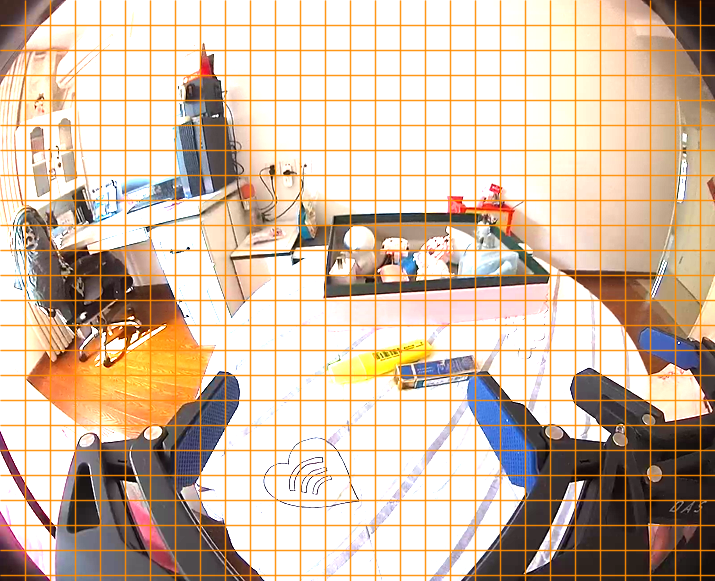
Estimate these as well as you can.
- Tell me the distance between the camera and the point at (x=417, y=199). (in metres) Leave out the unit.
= 1.433
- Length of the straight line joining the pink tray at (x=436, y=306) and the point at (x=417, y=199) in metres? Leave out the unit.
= 1.285
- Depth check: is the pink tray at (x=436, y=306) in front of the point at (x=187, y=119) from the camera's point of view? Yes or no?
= Yes.
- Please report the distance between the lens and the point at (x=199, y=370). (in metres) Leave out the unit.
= 1.176
